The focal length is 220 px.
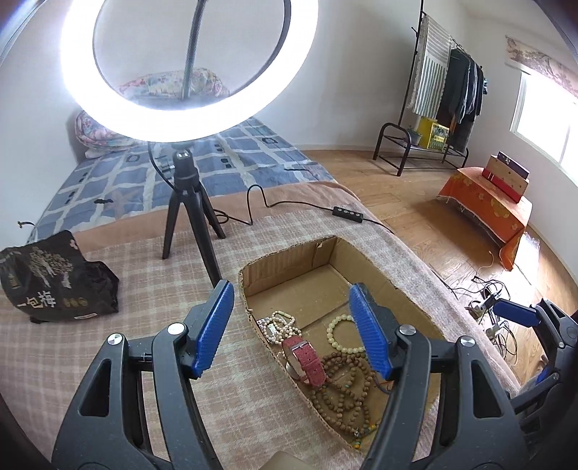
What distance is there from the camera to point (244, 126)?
3.591 ft

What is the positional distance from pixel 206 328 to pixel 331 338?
0.735 ft

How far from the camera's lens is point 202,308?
88 mm

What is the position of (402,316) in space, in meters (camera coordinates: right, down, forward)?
(0.152, 0.120, 0.256)

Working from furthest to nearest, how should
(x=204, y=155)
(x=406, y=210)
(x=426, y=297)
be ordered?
(x=406, y=210)
(x=204, y=155)
(x=426, y=297)

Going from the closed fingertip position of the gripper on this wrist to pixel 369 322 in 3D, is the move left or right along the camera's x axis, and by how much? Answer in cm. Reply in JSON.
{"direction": "right", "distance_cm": 3.4}

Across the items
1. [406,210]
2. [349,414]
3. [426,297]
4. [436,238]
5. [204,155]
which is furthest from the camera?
[406,210]

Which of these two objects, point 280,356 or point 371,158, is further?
point 371,158

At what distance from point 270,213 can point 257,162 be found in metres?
0.314

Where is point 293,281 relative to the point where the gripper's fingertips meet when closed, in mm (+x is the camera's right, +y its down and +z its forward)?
(6, 45, 198)

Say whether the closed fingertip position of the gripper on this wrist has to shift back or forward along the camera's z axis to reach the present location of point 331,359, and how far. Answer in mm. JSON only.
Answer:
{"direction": "forward", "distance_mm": 100}

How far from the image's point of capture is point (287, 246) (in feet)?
1.292

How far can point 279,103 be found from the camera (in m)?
1.451

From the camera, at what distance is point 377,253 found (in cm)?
40.1

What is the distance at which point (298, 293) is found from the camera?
312 mm

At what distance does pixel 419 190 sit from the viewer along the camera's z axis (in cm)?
149.3

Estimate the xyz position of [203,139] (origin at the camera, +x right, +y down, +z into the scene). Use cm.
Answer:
(-37.0, -37.9, 85.7)

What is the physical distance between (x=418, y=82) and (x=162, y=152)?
1.842 metres

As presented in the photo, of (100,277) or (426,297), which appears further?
(426,297)

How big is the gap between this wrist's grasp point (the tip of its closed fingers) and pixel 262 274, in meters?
0.169

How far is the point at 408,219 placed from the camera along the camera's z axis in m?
1.152

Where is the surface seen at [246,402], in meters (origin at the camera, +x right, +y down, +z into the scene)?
(-0.048, 0.193, 0.188)

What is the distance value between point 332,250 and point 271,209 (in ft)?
0.605

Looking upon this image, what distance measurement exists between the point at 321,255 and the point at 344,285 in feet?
0.194

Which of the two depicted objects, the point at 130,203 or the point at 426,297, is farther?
the point at 130,203

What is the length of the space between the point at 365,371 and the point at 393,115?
2.334 meters

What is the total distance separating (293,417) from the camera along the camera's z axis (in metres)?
0.179
